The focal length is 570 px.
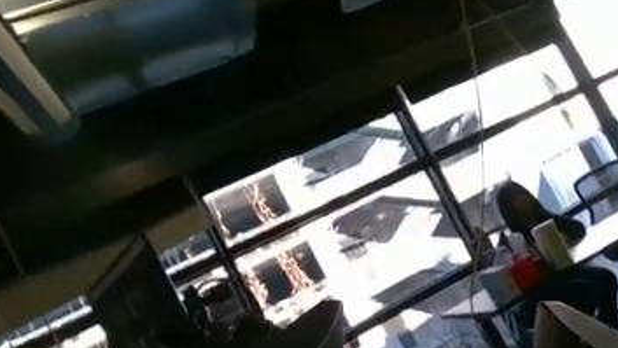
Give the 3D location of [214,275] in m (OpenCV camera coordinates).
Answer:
(-0.592, 0.656, 3.727)

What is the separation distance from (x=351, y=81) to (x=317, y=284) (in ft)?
4.528

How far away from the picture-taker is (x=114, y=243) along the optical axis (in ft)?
12.184

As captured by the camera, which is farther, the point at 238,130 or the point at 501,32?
the point at 501,32

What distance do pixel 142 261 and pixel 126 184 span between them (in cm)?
233.9

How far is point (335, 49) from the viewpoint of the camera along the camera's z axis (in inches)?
153.28

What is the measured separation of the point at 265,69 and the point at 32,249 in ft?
5.875

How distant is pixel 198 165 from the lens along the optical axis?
3802 millimetres

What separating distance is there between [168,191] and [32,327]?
111.8 cm

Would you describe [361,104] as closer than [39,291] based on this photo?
No

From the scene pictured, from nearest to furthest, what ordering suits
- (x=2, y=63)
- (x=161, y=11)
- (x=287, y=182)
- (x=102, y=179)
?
(x=2, y=63) → (x=161, y=11) → (x=102, y=179) → (x=287, y=182)

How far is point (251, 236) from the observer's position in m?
3.813

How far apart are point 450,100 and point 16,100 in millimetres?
2828

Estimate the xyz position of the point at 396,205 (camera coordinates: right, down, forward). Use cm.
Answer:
(62.2, 22.2, 394.7)

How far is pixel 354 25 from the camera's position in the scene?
12.976ft

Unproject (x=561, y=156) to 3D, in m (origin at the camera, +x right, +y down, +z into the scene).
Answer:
(1.955, -0.145, 4.192)

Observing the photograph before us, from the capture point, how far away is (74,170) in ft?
11.646

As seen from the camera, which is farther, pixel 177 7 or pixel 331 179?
pixel 331 179

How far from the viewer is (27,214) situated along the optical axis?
3525 millimetres

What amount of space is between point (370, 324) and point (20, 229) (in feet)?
7.222

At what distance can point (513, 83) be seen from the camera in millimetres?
4265

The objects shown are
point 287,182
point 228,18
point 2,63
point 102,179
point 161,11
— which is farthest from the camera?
point 287,182

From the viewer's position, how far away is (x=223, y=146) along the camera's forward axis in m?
3.803
